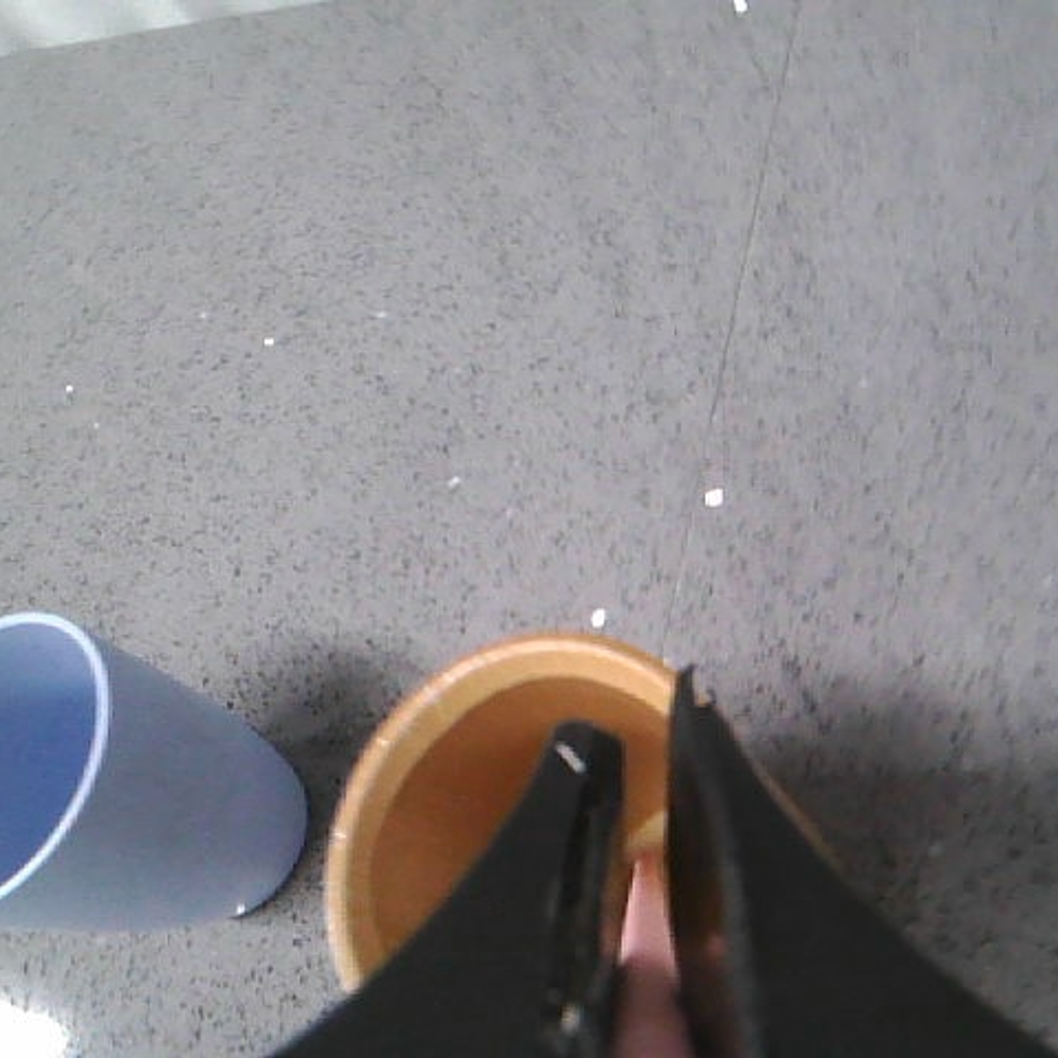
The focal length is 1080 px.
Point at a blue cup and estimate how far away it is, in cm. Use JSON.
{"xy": [95, 799], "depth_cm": 26.0}
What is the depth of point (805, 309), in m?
0.385
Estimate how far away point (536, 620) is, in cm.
36.5
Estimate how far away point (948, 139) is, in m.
0.398
